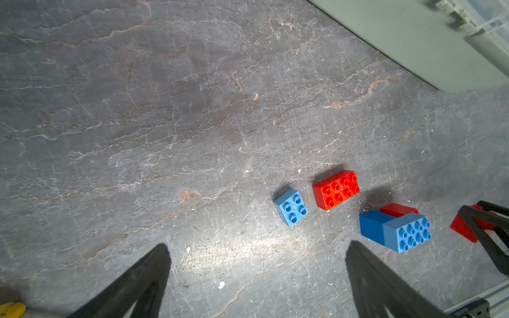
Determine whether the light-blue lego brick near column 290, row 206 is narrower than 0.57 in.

Nope

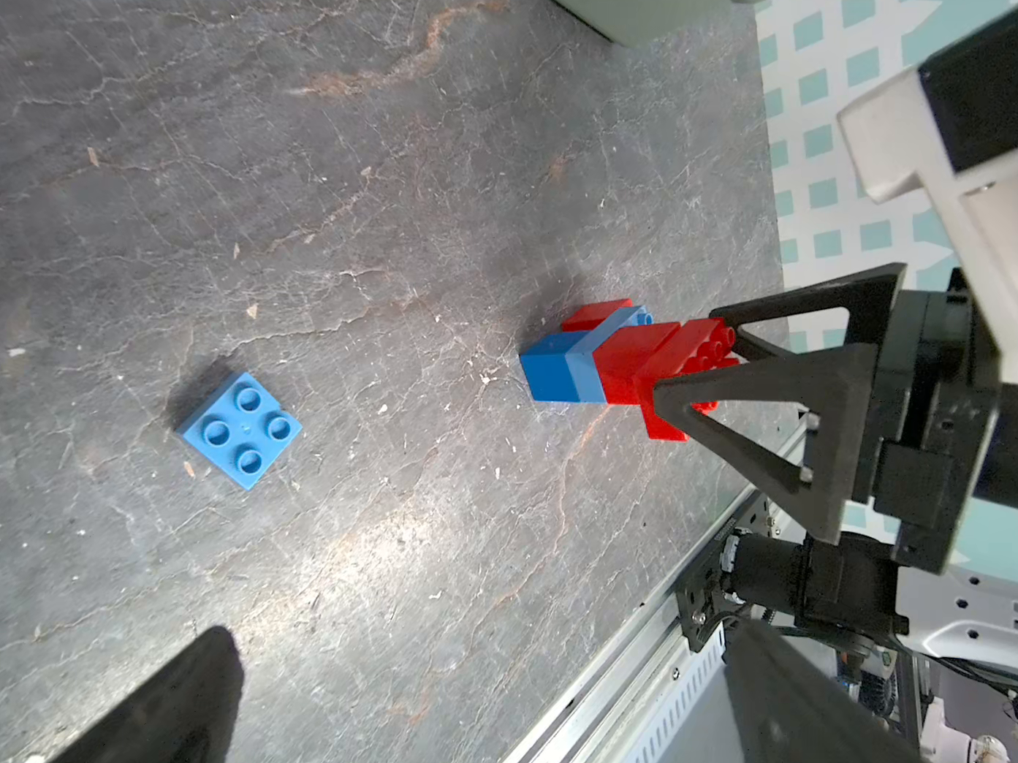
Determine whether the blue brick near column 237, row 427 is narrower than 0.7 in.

Nope

